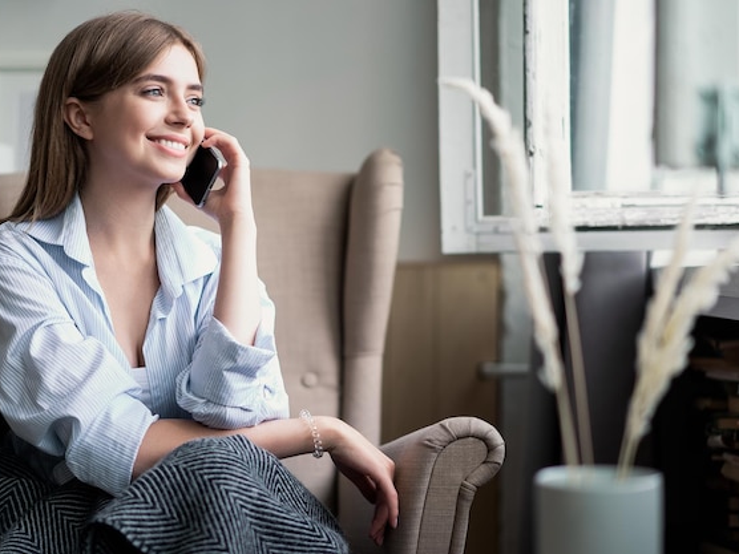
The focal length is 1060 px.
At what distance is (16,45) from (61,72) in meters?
1.18

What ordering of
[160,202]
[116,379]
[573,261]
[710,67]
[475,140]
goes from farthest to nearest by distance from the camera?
[710,67]
[475,140]
[160,202]
[116,379]
[573,261]

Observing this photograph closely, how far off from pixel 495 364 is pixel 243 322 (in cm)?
116

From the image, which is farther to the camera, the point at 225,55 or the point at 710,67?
the point at 710,67

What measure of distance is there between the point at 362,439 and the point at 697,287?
0.84 meters

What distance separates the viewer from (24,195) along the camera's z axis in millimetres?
1638

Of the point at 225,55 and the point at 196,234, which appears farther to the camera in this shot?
the point at 225,55

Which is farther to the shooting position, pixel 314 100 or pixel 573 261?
pixel 314 100

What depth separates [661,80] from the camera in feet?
9.65

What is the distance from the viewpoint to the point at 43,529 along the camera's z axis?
1.31 metres

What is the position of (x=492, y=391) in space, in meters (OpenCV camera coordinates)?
(0.30, 0.27, 2.57)

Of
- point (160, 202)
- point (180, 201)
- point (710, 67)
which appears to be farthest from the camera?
point (710, 67)

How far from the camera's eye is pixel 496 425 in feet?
8.42

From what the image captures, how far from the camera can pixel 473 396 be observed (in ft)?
8.43

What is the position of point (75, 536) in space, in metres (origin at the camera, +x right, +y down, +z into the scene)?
(-0.37, 0.32, 1.32)

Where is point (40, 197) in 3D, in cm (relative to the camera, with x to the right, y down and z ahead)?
(-50, -12, 161)

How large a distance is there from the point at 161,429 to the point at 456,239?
119 centimetres

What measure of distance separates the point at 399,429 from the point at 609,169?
31.4 inches

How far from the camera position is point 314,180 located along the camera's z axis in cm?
212

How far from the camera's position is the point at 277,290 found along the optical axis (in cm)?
207

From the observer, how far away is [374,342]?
2024mm

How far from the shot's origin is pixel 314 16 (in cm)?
264

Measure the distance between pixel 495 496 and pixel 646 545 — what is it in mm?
1862
